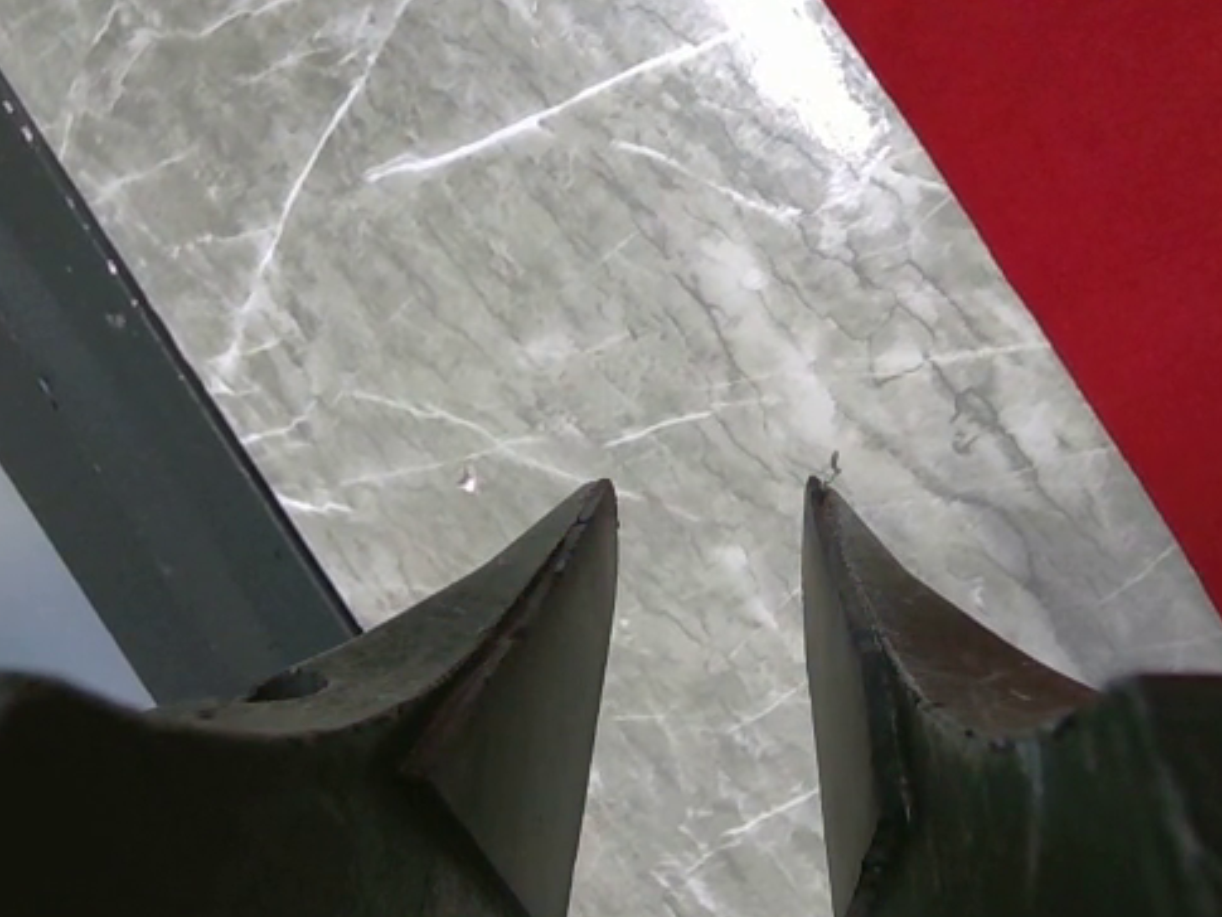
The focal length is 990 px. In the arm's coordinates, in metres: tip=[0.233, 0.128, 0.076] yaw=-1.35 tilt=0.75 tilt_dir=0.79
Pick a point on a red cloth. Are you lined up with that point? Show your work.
Red cloth: at (1193, 36)
Spot straight below the gripper: (861, 398)
Offset right in the picture ≈ 0.057 m
Offset up in the picture ≈ 0.069 m
Picture right, in the arm's axes = (cos(yaw), sin(yaw)) = (cos(-1.35), sin(-1.35)) = (0.219, -0.976)
Picture up, in the arm's axes = (-sin(yaw), cos(yaw)) = (0.976, 0.219)
Move = offset right × picture right + offset up × picture up = 0.057 × (0.219, -0.976) + 0.069 × (0.976, 0.219) = (0.080, -0.041) m
New position = tip + move = (0.233, 0.128) + (0.080, -0.041) = (0.313, 0.087) m
Distance to move = √(0.080² + (-0.041)²) = 0.090 m
Lined up (within 0.02 m)? 0.090 ≥ 0.02, so no
